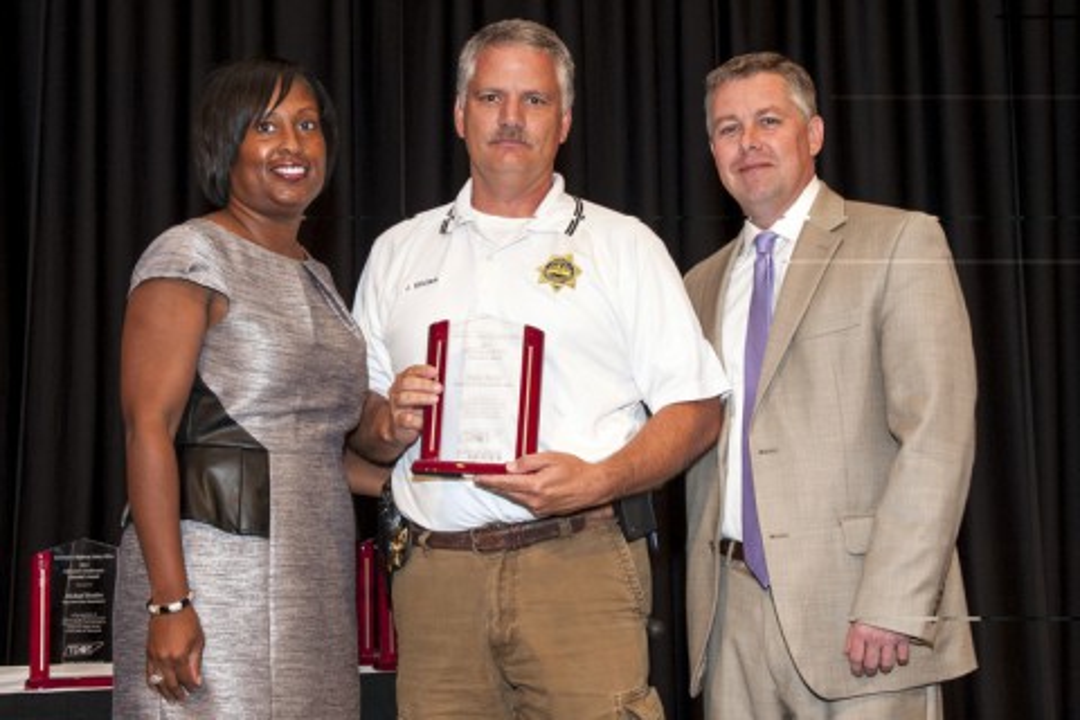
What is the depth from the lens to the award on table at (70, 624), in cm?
313.9
